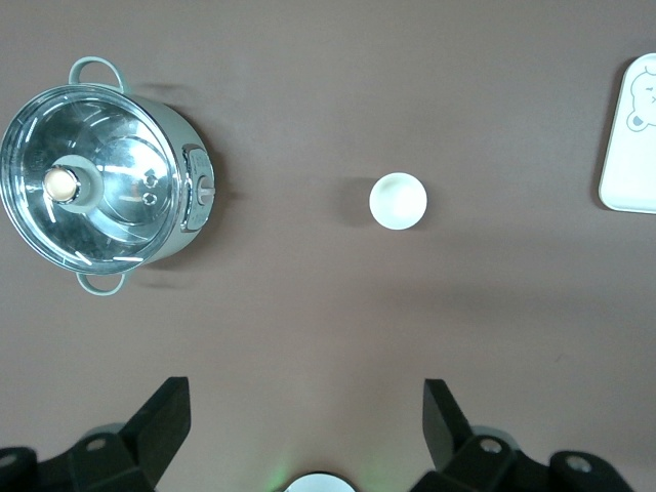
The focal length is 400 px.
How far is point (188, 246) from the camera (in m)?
0.66
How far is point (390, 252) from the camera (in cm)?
63.8
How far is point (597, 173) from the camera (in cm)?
59.7
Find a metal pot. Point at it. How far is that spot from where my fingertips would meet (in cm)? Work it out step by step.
Where the fingertips would meet: pixel (306, 400), depth ≈ 16.4 cm
Metal pot: pixel (135, 207), depth ≈ 58.3 cm
Forward = object depth - fingertip depth = 58.3 - 16.4 = 41.9 cm
Right of the fingertips ≈ -27.8 cm
Down from the fingertips ≈ -12.5 cm
Straight-line distance = sqrt(forward^2 + right^2 + down^2) = sqrt(41.9^2 + (-27.8)^2 + (-12.5)^2) = 51.8 cm
